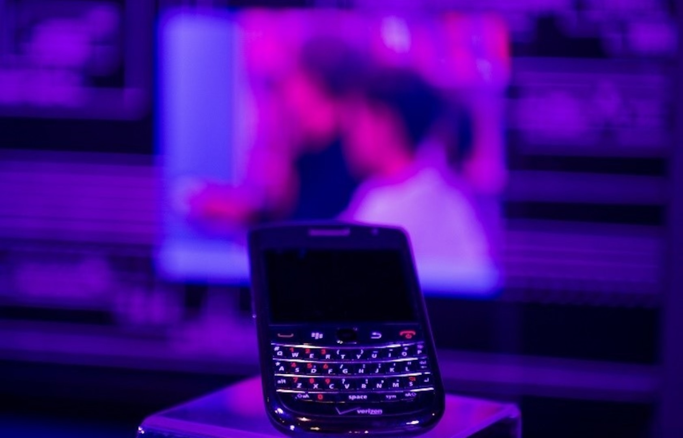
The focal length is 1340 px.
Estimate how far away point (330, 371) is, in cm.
46.8
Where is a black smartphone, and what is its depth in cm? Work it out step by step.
Pixel: (343, 331)
Edge pixels: (296, 224), (388, 433)
Apparent size = √((388 - 296)² + (433 - 224)²) = 228 px
True size ≈ 8.2 cm
Depth = focal length × true size / apparent size = 1340 × 8.2 / 228 = 48.2 cm
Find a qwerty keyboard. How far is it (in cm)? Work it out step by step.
Pixel: (352, 372)
Edge pixels: (275, 372), (431, 372)
Apparent size = 431 - 275 = 156 px
True size ≈ 5.4 cm
Depth = focal length × true size / apparent size = 1340 × 5.4 / 156 = 46.4 cm
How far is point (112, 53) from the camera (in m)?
0.680
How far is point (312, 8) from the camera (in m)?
0.651
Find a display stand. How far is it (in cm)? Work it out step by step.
Pixel: (255, 424)
Edge pixels: (145, 418), (520, 418)
Apparent size = 520 - 145 = 375 px
True size ≈ 13.4 cm
Depth = focal length × true size / apparent size = 1340 × 13.4 / 375 = 47.9 cm
